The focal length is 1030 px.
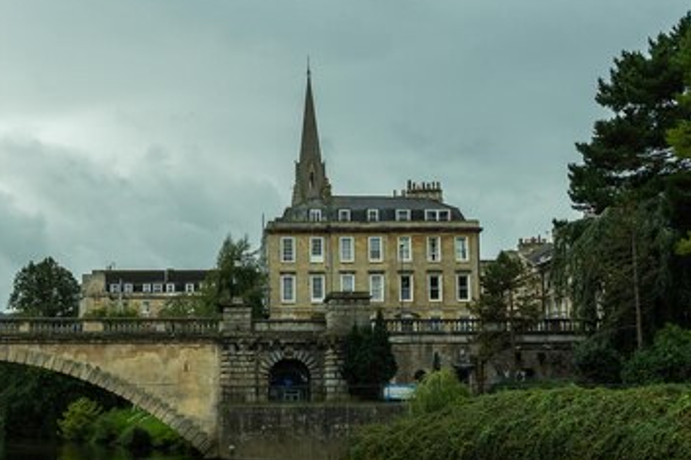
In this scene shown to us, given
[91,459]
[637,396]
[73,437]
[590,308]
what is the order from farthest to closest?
[73,437]
[91,459]
[590,308]
[637,396]

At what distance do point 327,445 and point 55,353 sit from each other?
12842 millimetres

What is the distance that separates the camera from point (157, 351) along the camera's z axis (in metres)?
45.1

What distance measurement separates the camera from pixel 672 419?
30448mm

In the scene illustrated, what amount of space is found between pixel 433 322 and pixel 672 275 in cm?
1085

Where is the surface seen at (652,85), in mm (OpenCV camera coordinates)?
(13189, -6185, 45690)

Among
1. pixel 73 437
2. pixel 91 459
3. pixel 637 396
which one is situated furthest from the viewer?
pixel 73 437

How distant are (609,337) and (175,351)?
18.6 metres

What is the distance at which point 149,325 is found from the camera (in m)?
45.6

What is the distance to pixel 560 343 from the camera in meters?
46.6

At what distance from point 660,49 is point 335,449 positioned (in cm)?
2267

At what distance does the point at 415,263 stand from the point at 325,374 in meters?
28.6

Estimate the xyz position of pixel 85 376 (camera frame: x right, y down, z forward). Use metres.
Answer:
(-11.59, 6.52, 44.74)

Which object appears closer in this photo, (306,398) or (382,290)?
(306,398)

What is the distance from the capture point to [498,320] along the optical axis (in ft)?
151

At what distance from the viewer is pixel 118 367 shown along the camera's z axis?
4478 centimetres

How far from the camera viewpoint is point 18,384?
6806cm

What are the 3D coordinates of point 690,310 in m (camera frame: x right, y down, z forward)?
(13.73, 3.24, 41.84)

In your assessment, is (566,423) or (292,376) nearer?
(566,423)

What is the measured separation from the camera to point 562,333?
4688 cm

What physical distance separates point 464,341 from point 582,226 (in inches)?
287

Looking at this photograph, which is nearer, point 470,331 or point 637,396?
point 637,396

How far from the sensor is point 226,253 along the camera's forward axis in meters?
74.1
